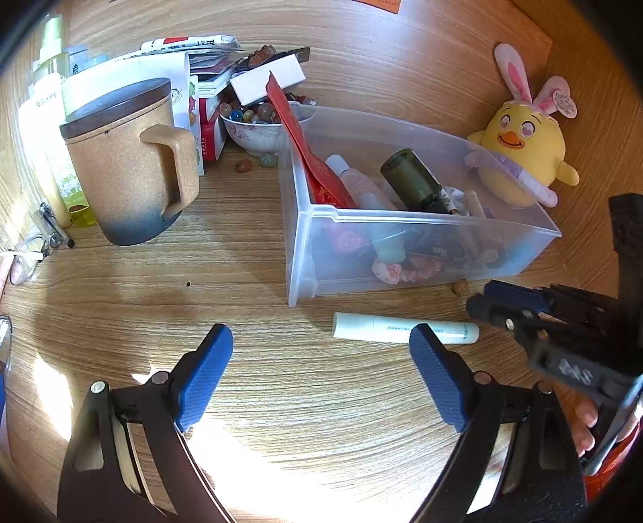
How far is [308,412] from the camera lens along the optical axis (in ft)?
0.374

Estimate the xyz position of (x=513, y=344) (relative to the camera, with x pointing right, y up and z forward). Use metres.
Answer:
(0.167, -0.074, 0.156)

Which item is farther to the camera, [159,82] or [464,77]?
[464,77]

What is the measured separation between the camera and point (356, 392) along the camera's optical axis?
125 mm

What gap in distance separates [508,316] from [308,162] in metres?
0.146

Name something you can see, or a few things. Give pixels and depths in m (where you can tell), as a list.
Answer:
- bin (422,258): 0.143 m
- red packet (306,145)
- white tube (402,329): 0.141 m
- lidded mug (129,161): 0.108 m
- table (121,290): 0.134 m
- dark green bottle (414,181): 0.203 m

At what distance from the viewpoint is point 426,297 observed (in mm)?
176

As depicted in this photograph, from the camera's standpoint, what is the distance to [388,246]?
12.5 cm

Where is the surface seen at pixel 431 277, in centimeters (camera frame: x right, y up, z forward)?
(8.2, -1.3, 17.0)

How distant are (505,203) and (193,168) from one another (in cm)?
31.1

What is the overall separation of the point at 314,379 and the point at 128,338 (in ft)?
0.397

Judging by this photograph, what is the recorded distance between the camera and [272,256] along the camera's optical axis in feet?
0.577

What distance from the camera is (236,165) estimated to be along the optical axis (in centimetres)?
24.2

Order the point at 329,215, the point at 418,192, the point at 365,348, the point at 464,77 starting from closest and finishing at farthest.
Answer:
the point at 329,215, the point at 365,348, the point at 418,192, the point at 464,77

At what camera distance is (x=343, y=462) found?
0.318ft

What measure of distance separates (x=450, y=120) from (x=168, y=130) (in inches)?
15.89

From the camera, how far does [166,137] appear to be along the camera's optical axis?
0.345ft

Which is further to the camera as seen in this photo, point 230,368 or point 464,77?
point 464,77
